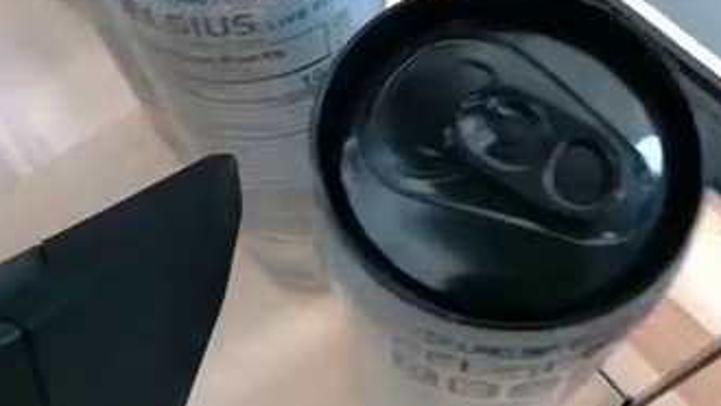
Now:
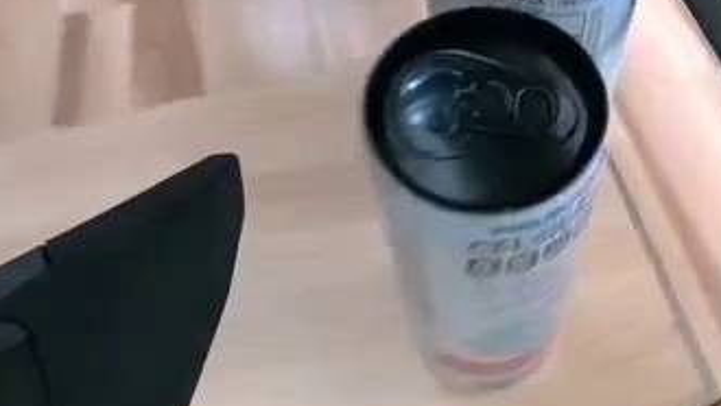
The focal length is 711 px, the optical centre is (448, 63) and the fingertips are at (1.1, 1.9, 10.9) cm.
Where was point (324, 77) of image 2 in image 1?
[22, 194]
